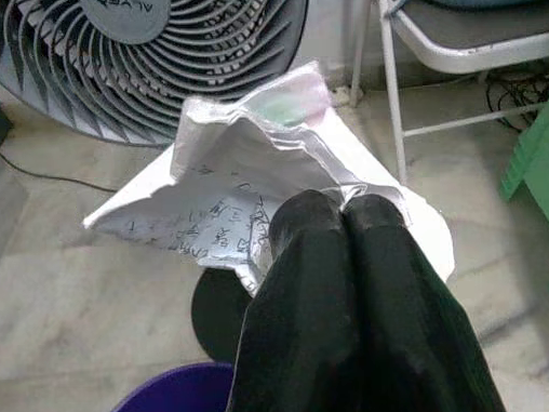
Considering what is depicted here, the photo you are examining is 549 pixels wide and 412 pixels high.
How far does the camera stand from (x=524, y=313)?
0.774 m

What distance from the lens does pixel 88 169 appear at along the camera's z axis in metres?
1.138

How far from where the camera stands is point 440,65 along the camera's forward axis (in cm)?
68.5

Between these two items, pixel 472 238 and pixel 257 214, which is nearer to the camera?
pixel 257 214

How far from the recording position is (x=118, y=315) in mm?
876

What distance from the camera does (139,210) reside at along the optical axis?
0.104 m

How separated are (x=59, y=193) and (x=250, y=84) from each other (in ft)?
2.951

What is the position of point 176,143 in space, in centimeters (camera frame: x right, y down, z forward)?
(-2.2, -1.4, 10.0)

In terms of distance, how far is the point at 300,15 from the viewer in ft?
1.074

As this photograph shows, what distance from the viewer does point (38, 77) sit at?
0.344m

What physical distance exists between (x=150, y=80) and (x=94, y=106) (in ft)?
0.174

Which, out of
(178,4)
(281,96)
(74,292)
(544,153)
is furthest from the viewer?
(74,292)

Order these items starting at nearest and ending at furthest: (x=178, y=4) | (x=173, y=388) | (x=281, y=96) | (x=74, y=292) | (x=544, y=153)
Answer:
(x=281, y=96)
(x=178, y=4)
(x=173, y=388)
(x=544, y=153)
(x=74, y=292)

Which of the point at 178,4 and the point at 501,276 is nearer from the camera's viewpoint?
the point at 178,4

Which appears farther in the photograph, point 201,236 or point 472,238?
point 472,238

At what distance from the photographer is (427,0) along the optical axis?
29.87 inches

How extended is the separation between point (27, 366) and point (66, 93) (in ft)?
2.242

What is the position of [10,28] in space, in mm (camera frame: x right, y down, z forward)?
(-185, -125, 316)

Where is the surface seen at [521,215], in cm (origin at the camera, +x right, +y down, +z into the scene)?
(51.0, 2.1, 87.9)

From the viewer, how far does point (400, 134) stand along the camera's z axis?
84.7 centimetres

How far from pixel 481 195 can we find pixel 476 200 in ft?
0.064

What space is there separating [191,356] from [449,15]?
745 millimetres

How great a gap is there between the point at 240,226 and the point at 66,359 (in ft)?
2.797
